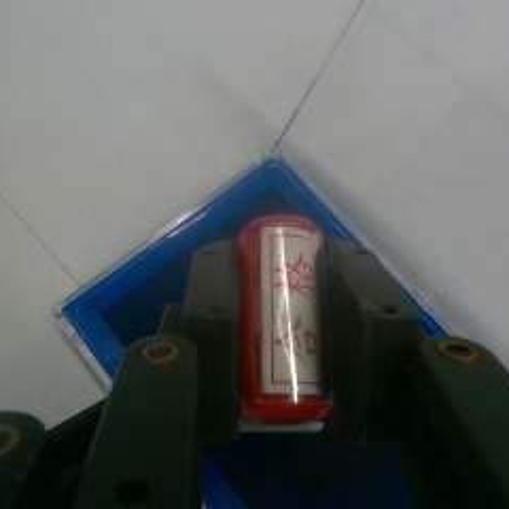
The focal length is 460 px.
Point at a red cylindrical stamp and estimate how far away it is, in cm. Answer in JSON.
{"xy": [281, 240], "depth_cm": 9.2}
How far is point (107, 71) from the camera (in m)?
0.179
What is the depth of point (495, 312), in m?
0.157
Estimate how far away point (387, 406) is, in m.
0.075
